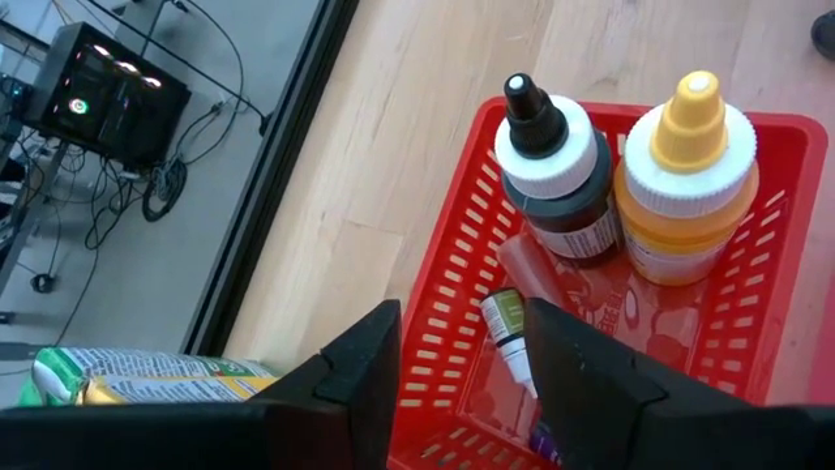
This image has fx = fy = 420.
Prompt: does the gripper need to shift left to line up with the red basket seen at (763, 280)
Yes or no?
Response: no

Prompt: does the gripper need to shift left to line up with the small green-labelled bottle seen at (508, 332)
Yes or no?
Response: no

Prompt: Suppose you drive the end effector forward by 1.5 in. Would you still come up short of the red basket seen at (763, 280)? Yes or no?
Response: no

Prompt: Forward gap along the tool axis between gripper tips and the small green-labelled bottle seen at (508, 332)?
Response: 6.0 cm

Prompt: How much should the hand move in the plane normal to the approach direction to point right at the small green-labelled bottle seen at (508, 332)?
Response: right by 2.7 cm, down by 4.4 cm

